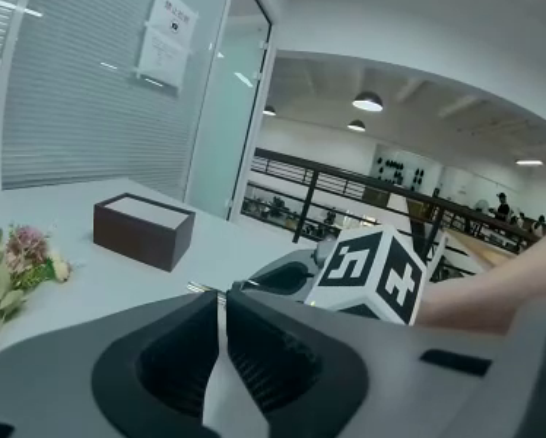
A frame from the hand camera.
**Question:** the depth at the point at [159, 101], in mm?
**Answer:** 933 millimetres.

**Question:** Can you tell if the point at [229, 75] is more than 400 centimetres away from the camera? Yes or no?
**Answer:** No.

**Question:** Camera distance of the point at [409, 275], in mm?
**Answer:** 177 millimetres.

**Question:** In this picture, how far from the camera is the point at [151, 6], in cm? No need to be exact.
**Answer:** 62 centimetres.

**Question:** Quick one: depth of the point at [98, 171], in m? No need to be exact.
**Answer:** 0.75 metres.

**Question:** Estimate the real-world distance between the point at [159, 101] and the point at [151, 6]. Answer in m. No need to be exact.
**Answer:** 0.48 metres.

